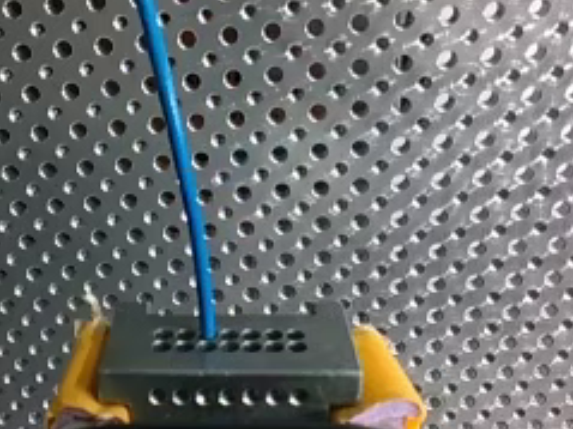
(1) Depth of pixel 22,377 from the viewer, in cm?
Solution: 42.0cm.
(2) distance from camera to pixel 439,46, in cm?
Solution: 34.8cm.
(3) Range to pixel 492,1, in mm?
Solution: 342mm.
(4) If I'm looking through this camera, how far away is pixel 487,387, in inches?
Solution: 17.1in.
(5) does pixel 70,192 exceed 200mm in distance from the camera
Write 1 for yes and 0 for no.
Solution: 1
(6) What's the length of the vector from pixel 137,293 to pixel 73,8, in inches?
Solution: 6.1in.
